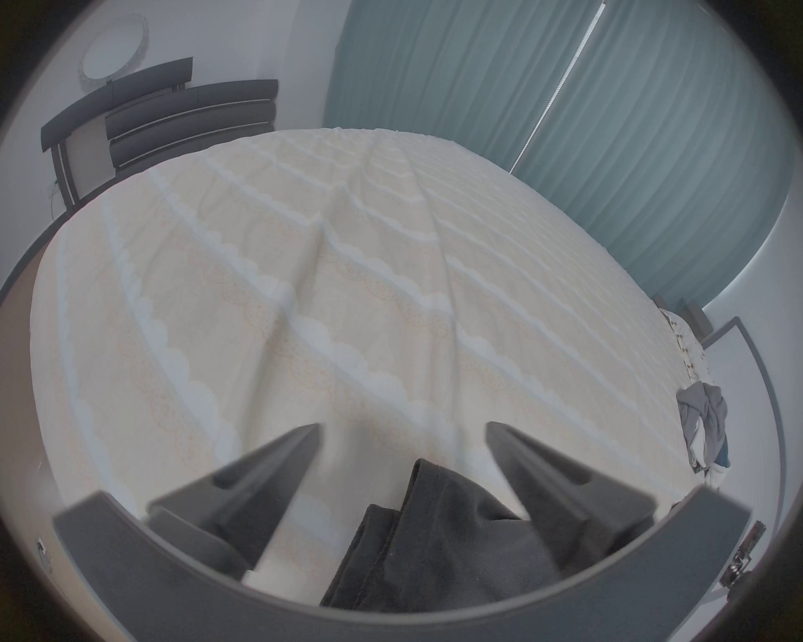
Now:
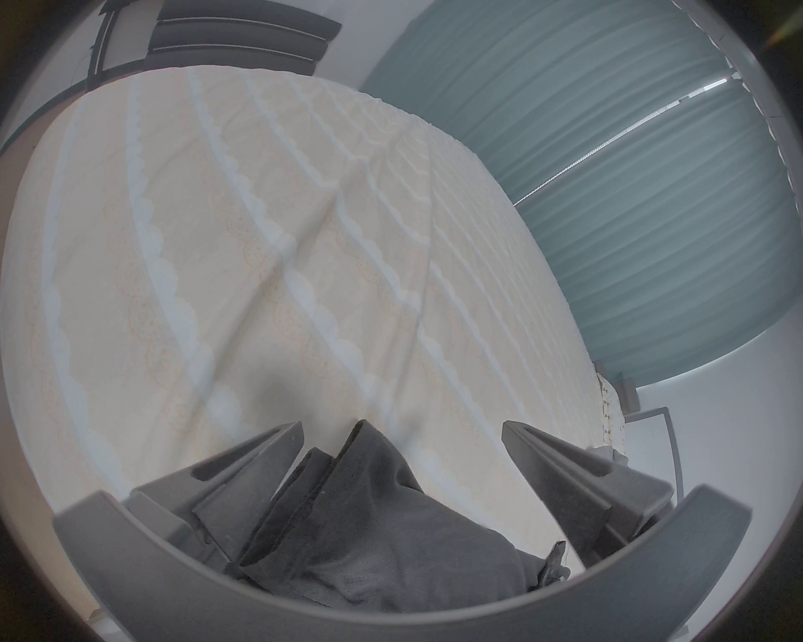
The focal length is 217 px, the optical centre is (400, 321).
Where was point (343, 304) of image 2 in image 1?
[363, 333]
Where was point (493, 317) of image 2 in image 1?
[535, 290]
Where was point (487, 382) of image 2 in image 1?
[554, 363]
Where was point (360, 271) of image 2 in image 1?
[372, 292]
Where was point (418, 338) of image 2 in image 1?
[461, 342]
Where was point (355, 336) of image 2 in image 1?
[387, 364]
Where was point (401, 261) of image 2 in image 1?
[414, 267]
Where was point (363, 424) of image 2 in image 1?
[420, 465]
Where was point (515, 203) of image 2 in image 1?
[510, 170]
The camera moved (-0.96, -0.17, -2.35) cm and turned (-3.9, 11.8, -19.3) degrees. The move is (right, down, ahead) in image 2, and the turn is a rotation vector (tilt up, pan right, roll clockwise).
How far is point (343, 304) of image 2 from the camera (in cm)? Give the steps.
Match in image 1: (363, 333)
Lens distortion: small
Without the rotation = (363, 333) rotated by (3.9, -11.8, 19.3) degrees = (316, 297)
Parallax in x = 316 - 343 = -27 px
Pixels from centre = 316 - 400 = -84 px
Depth = (focal length × move right - pixels from centre × move ahead) / parallax = (217 × (-0.96) - (-84) × (-2.35)) / (-27) = (-208.32 - 197.4) / (-27) = -405.72 / (-27) = 15.0 cm
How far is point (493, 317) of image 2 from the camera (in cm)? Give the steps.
Match in image 1: (535, 290)
Lens distortion: too large to triangulate
Depth ≈ 30.1 cm
